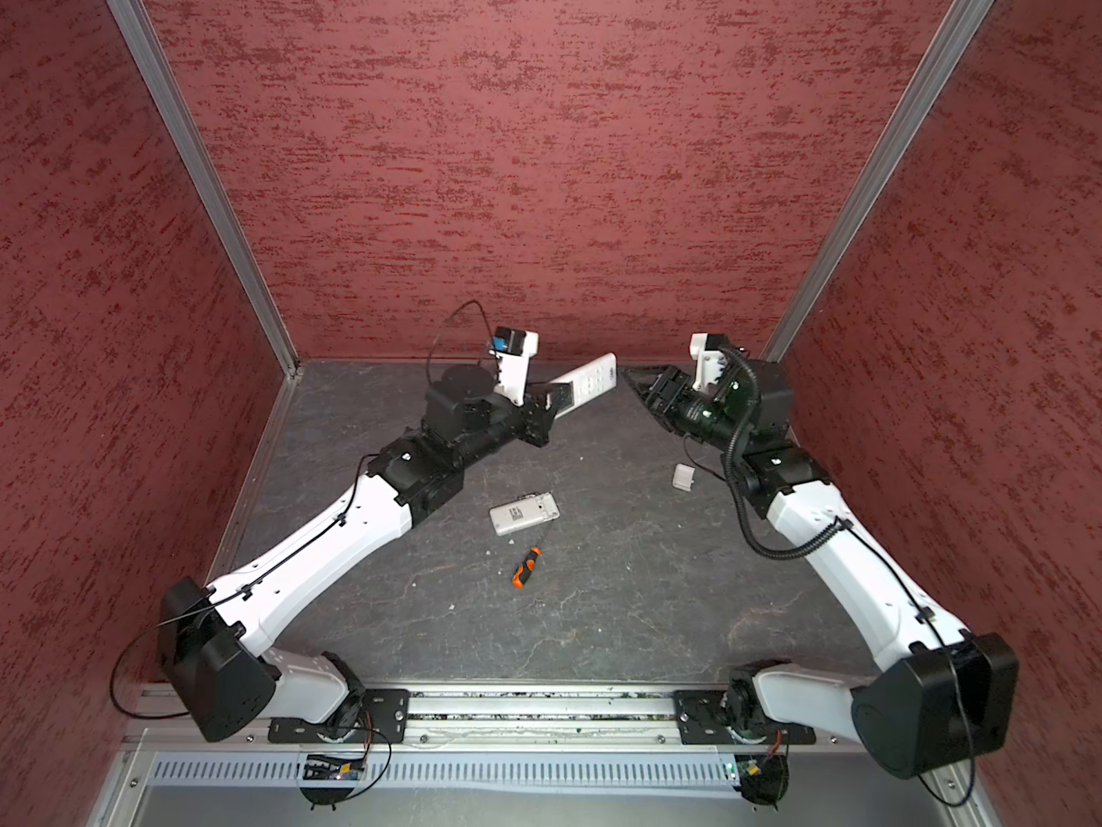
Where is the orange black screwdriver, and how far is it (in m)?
(527, 566), 0.887 m
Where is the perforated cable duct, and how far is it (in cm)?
(283, 770), 71.4 cm
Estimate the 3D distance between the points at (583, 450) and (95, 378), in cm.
83.7
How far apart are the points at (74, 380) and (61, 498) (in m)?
0.15
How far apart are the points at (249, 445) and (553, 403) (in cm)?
77.0
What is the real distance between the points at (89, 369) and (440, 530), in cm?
59.1
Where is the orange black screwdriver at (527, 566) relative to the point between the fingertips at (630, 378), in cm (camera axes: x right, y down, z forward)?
-15.1, 32.6, 13.1
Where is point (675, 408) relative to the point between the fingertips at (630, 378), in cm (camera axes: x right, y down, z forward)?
4.0, 4.5, -8.4
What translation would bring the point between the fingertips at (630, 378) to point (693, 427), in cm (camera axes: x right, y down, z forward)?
5.9, 7.1, -9.6
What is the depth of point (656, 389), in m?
0.67
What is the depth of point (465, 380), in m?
0.53
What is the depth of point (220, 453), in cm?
97.4
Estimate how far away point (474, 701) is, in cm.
77.3
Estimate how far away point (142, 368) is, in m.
0.77
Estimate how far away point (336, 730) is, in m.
0.65
